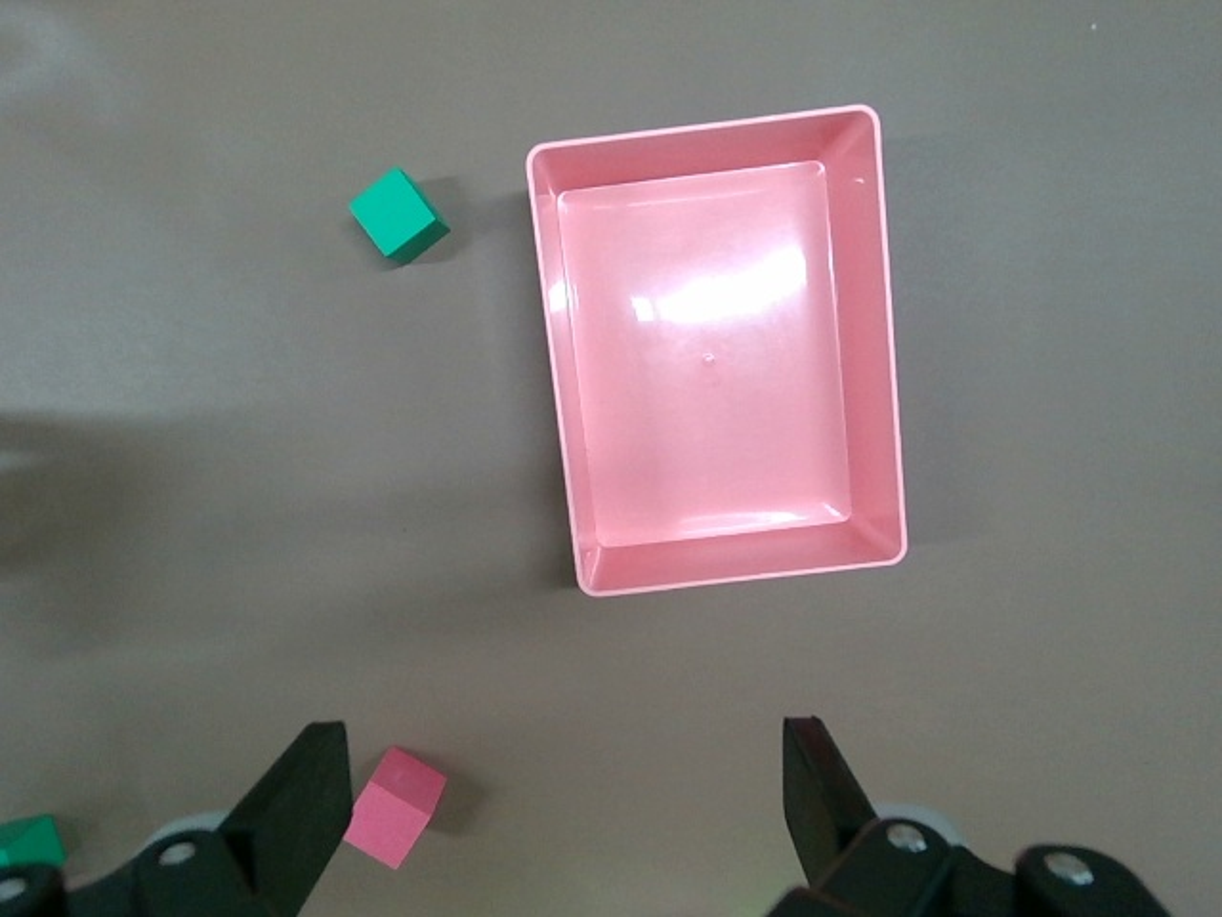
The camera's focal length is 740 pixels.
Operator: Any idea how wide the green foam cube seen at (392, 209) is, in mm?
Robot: 52
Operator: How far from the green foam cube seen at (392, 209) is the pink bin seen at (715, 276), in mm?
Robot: 258
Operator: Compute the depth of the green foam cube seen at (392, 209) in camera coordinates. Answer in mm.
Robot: 557
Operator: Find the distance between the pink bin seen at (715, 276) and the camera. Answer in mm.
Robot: 607
